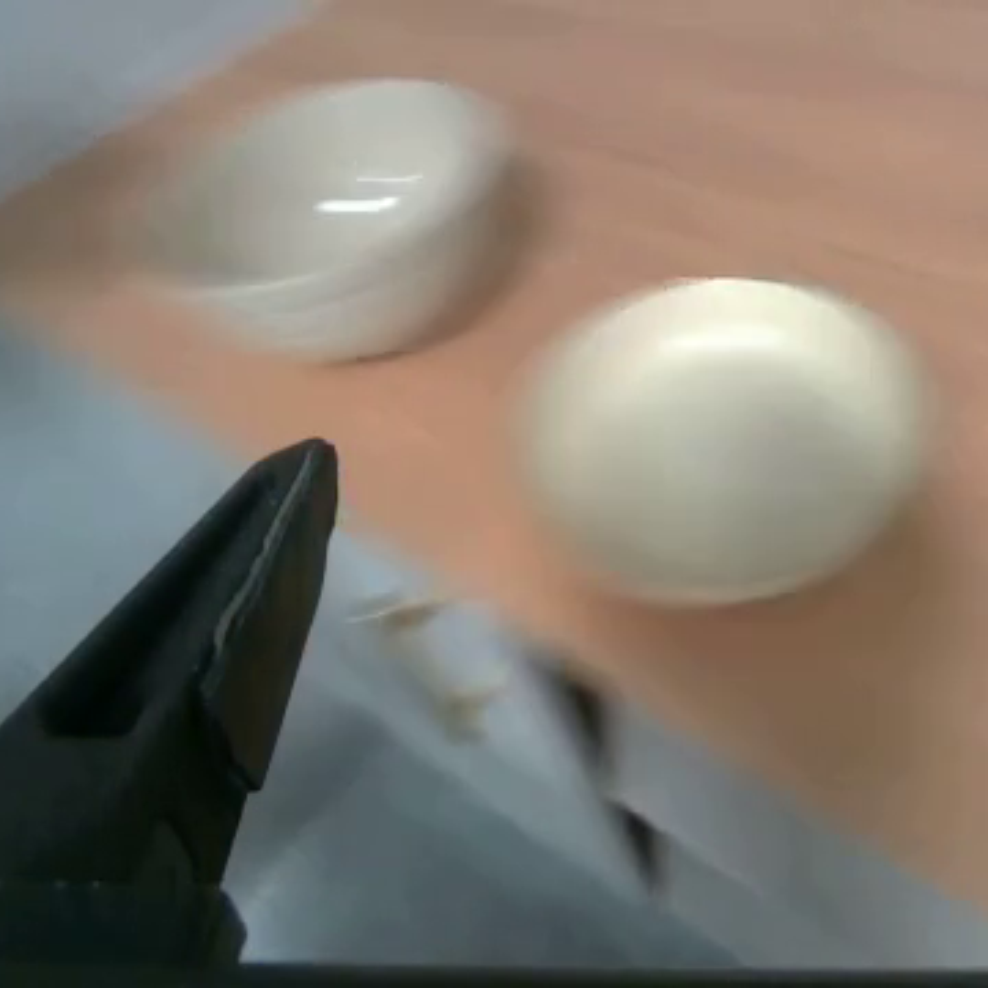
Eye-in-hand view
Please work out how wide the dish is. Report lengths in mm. 137 mm
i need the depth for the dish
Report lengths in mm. 307 mm
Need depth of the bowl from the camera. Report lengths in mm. 421 mm
